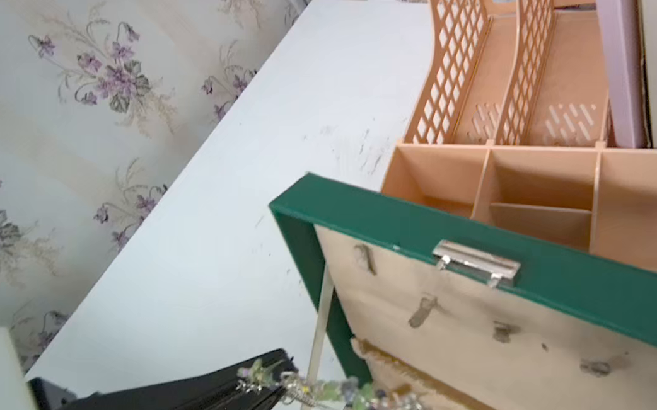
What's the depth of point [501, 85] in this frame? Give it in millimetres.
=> Close to 455 millimetres.
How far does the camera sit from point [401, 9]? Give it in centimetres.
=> Close to 63.0 centimetres.
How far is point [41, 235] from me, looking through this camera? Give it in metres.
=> 0.623 metres, roughly.
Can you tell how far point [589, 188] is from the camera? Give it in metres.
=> Point [589, 188] sits about 0.288 metres away.
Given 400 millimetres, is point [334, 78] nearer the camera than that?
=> No
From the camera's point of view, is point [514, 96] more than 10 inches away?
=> Yes
